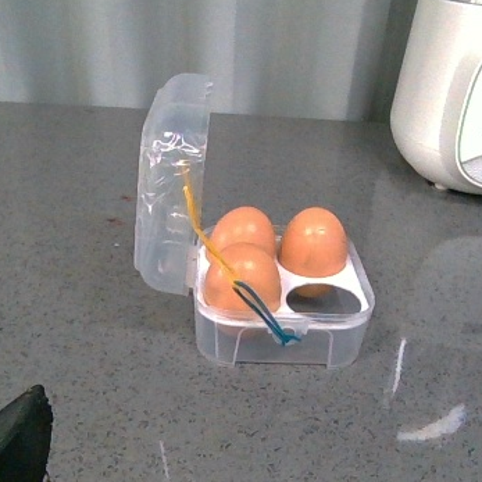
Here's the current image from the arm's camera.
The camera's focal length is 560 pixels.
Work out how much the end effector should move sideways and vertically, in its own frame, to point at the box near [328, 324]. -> right: 44mm, down: 90mm
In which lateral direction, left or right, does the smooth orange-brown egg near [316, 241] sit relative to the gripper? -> right
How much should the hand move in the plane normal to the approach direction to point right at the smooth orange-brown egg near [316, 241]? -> right: 43mm, down: 67mm
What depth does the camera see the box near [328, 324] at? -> 289mm
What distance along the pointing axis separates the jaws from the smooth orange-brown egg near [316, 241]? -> 216mm
